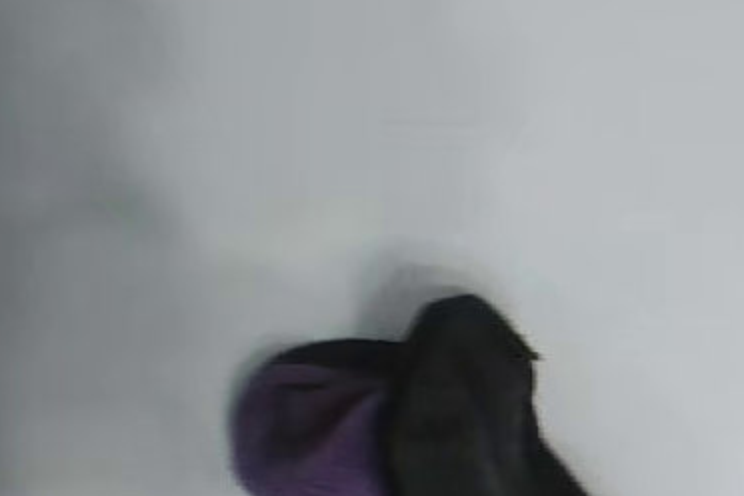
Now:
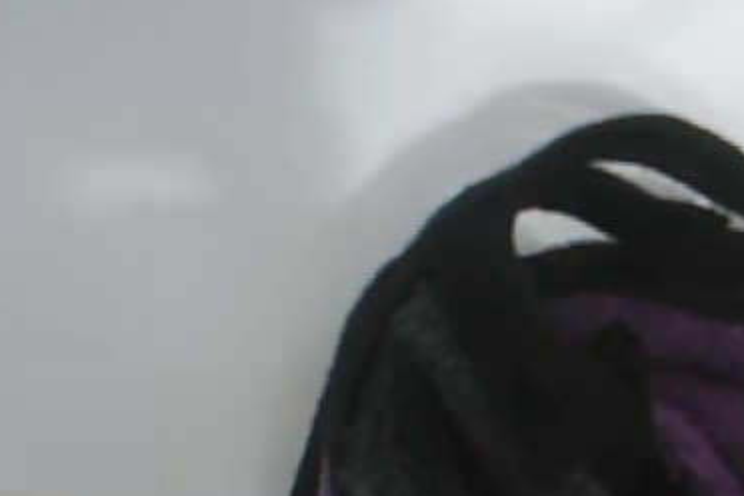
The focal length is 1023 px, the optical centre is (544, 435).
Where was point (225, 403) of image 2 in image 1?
out of view
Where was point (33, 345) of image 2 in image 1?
out of view
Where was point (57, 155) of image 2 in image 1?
out of view
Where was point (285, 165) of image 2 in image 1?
out of view
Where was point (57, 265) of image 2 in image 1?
out of view
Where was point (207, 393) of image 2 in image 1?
out of view
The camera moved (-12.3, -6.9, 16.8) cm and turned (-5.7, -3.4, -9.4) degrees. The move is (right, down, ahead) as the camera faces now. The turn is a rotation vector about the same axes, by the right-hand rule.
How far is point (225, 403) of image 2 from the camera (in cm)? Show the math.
Same point in image 1: out of view, so can't triangulate
Depth by eye: about 12.4 cm
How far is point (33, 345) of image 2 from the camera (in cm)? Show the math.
Same point in image 1: out of view, so can't triangulate
Depth by eye: about 12.5 cm
